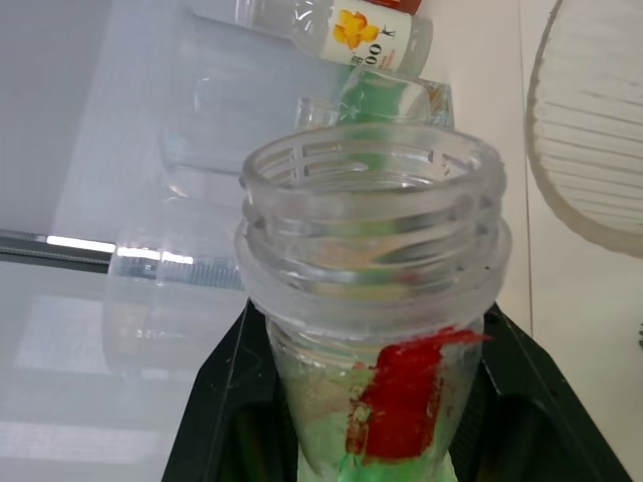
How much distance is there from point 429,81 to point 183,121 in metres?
0.237

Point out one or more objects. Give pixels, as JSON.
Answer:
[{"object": "juice bottle", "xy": [372, 272]}]

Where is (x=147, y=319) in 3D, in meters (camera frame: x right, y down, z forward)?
(-0.154, 0.071, 0.354)

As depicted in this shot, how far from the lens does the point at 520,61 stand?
24.0 cm

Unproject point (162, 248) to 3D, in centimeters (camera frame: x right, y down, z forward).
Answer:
(-14.1, 0.8, 35.6)

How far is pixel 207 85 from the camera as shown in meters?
0.404

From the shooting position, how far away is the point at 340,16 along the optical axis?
37.7 centimetres

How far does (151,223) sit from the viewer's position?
36.2 cm

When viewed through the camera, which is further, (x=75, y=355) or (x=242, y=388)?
(x=75, y=355)

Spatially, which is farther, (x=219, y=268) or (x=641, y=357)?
(x=219, y=268)

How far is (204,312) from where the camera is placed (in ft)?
1.173

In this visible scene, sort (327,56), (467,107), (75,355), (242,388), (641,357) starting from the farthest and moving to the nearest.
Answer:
(75,355) → (327,56) → (467,107) → (641,357) → (242,388)

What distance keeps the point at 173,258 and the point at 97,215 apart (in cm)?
26.6

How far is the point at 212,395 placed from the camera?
5.9 centimetres

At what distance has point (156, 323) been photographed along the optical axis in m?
0.355

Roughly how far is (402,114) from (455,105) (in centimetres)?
4.7

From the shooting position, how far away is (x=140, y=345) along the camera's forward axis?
360 mm
